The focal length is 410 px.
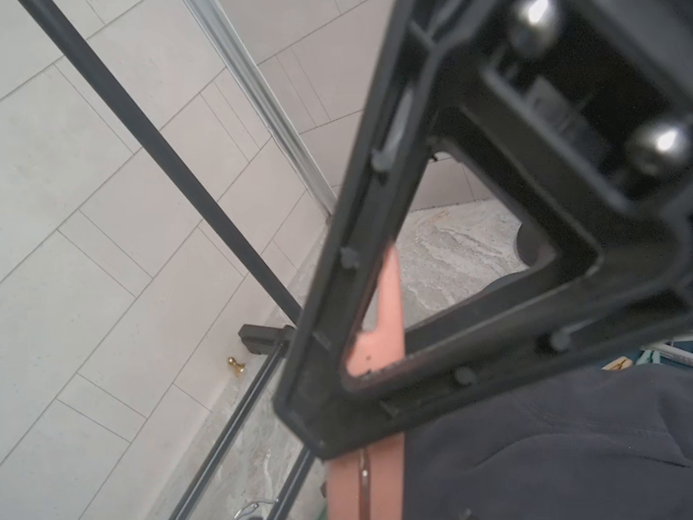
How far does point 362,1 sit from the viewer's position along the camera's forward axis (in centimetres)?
60.0

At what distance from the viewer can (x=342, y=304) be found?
83 millimetres

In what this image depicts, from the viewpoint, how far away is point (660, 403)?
0.226 metres

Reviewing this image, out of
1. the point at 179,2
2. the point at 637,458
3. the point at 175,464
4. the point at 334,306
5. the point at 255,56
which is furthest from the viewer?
the point at 255,56

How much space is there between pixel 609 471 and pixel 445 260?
391 millimetres

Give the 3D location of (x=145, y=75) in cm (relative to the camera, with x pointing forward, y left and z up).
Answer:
(63.9, 29.1, 24.8)

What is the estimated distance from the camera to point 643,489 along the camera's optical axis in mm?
217

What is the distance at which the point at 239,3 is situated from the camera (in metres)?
0.690

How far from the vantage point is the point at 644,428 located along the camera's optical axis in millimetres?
223

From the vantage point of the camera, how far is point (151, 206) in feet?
2.067

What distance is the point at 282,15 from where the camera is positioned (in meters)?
0.668

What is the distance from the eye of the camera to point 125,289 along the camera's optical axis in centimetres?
59.7

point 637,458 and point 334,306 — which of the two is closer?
point 334,306

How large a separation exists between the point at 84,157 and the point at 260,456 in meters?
0.438

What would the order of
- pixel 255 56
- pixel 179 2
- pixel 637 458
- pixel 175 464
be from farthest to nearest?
1. pixel 255 56
2. pixel 179 2
3. pixel 175 464
4. pixel 637 458

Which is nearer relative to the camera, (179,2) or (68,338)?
(68,338)

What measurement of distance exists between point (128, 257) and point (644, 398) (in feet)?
2.027

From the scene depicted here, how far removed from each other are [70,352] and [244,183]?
35.9cm

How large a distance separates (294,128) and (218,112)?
14.6cm

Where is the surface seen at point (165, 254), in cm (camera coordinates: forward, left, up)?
(64.2, 27.4, 0.4)

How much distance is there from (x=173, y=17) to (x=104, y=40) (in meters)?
0.118

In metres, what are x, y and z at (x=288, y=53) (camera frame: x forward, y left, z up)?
(0.708, 0.093, 0.313)

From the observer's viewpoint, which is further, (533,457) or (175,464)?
(175,464)
